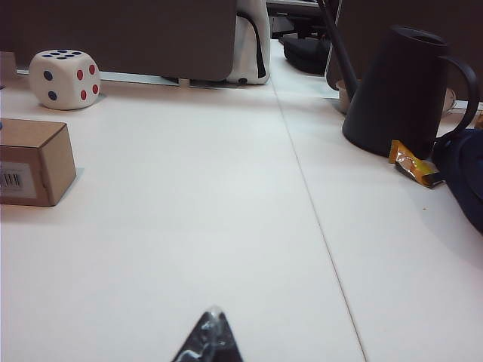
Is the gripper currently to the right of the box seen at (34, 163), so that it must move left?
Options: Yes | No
Yes
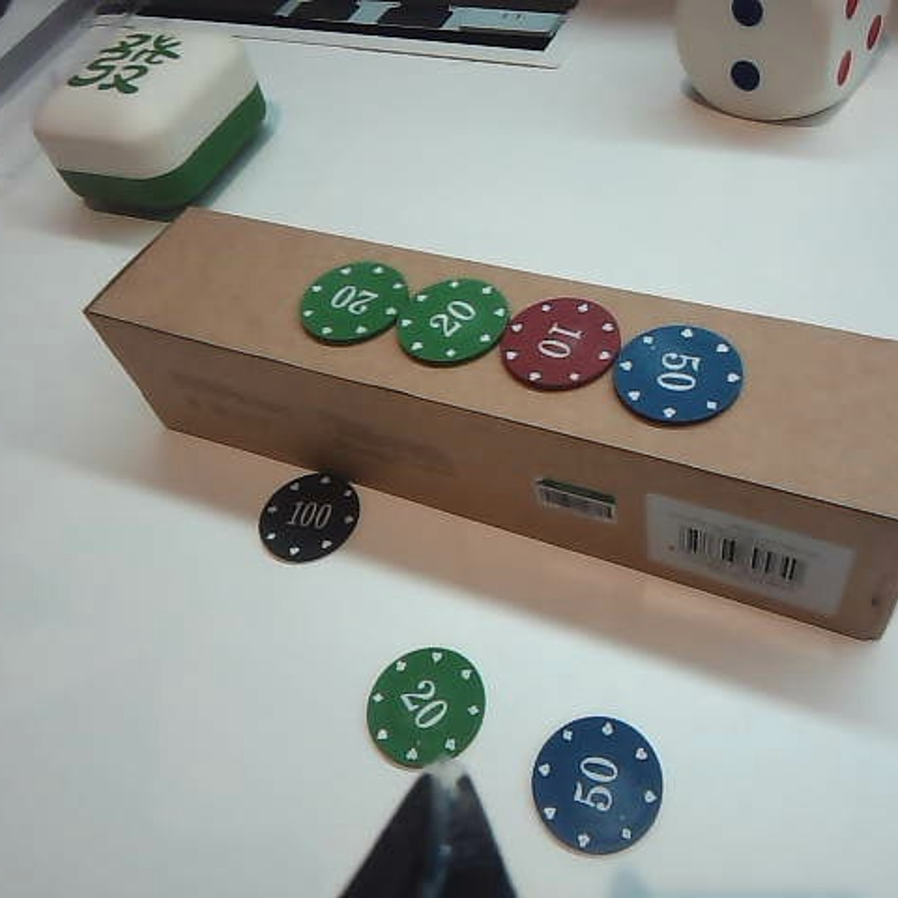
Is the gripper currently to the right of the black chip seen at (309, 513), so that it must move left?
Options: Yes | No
Yes
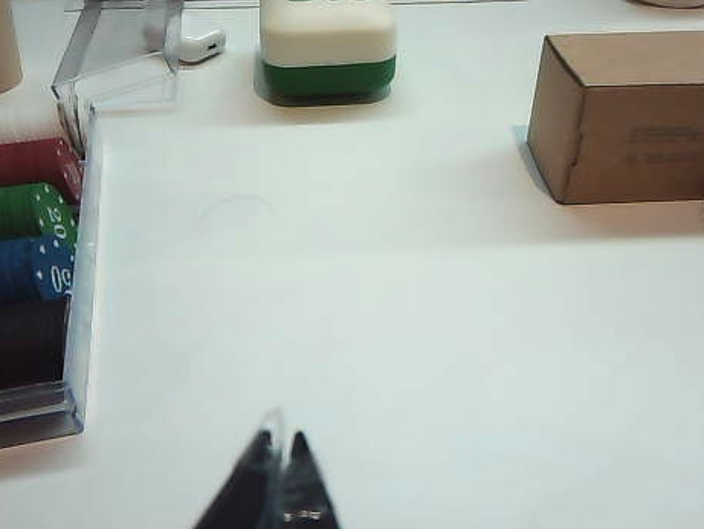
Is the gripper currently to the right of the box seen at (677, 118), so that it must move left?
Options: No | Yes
No
